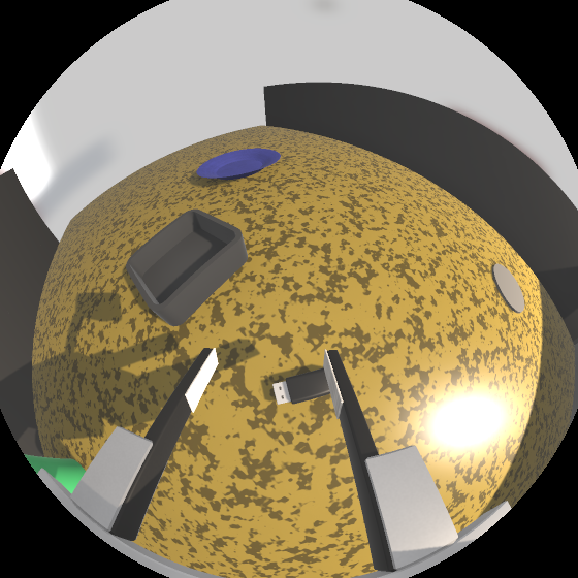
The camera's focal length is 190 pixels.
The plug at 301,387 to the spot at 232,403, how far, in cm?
Roughly 4.9 cm in a straight line.
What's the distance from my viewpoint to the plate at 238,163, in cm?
It's about 32.6 cm away.
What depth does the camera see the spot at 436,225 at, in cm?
Maybe 21.9 cm.
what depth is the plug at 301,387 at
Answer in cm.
The plug at 301,387 sits about 11.1 cm away.
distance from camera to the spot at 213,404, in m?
Around 0.112 m.
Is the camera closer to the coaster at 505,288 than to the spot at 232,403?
No.
